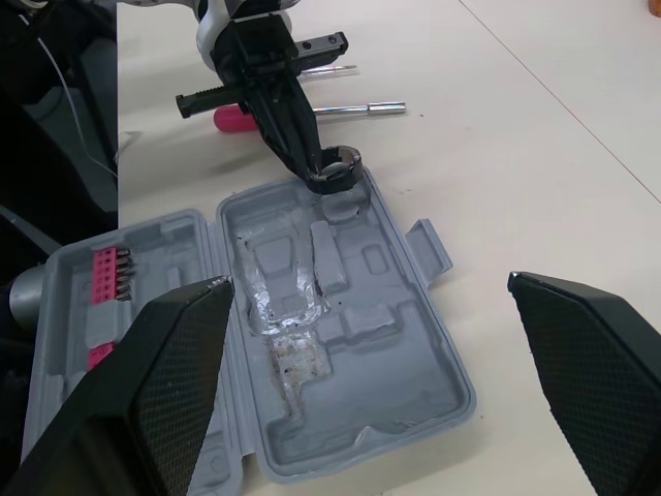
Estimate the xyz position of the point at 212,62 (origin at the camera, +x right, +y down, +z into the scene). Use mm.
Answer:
(-83, -128, 276)

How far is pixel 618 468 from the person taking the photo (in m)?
0.065

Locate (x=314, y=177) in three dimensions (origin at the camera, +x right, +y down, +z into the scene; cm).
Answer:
(-1.3, -4.8, 26.8)

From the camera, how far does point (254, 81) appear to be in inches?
10.30

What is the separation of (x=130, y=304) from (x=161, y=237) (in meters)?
0.056

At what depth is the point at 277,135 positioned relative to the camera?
0.263 meters

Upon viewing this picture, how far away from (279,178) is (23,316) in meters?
0.247

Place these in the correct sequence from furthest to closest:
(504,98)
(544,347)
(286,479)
(504,98)
(286,479)
(544,347)

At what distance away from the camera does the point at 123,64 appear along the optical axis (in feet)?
1.499

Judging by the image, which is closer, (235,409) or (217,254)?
(235,409)

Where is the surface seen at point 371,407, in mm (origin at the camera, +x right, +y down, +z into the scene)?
(22, 91, 232)

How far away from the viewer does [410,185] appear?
32.8 cm

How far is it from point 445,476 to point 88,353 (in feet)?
0.749

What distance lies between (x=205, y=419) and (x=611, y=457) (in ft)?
0.242

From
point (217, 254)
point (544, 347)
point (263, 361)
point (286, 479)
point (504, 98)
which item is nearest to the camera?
point (544, 347)

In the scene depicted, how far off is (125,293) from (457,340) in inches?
8.85

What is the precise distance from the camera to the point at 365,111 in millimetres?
376

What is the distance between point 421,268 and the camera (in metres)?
0.272

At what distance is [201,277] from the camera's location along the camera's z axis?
0.923ft

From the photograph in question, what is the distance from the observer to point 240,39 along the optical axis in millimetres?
252

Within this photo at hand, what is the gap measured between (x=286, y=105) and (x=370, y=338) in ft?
0.527

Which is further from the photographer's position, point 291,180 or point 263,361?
point 291,180
